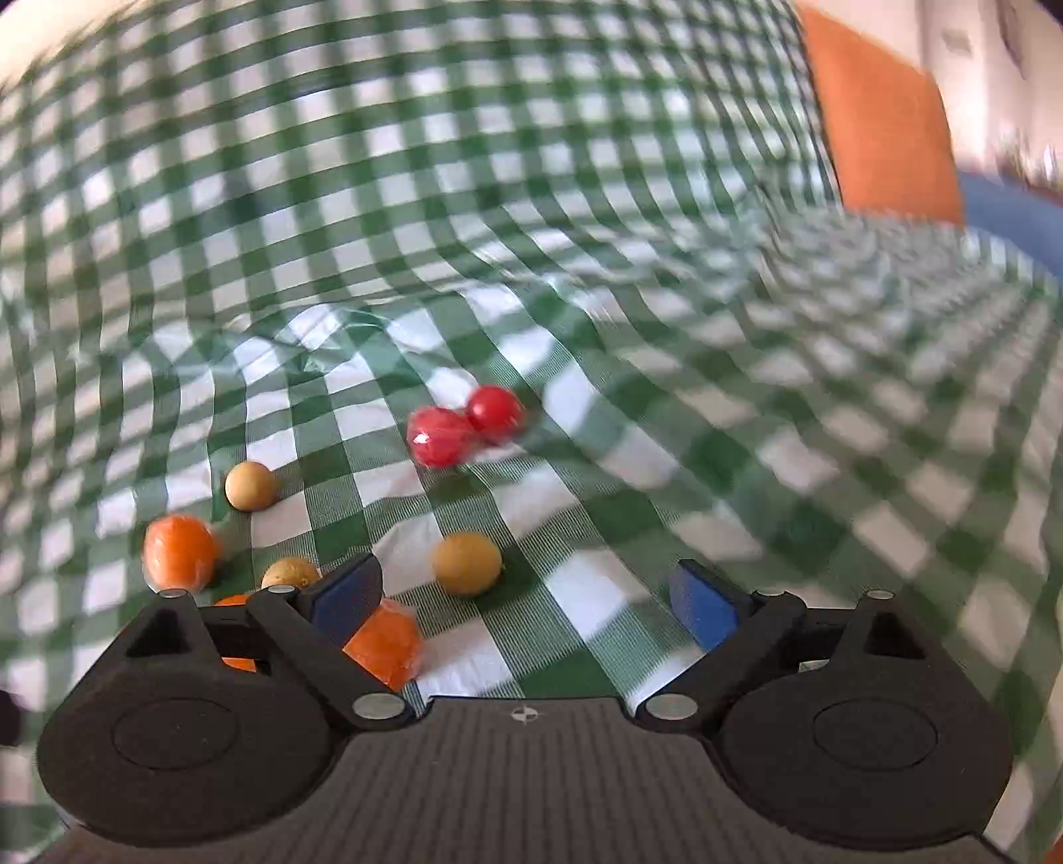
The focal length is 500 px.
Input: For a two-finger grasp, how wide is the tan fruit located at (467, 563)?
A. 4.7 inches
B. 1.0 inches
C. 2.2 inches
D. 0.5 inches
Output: B. 1.0 inches
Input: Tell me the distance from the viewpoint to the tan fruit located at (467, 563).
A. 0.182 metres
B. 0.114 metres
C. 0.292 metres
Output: A. 0.182 metres
